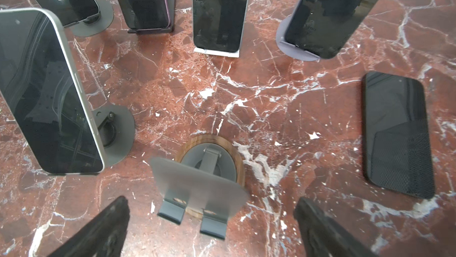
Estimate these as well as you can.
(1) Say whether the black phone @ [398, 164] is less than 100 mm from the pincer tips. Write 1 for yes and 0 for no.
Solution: 0
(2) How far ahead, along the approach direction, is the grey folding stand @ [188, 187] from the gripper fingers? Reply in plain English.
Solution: Estimated 22 mm.
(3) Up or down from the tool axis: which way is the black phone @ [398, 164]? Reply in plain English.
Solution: The gripper should go down.
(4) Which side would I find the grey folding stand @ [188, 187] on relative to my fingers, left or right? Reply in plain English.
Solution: Left for the grey folding stand @ [188, 187].
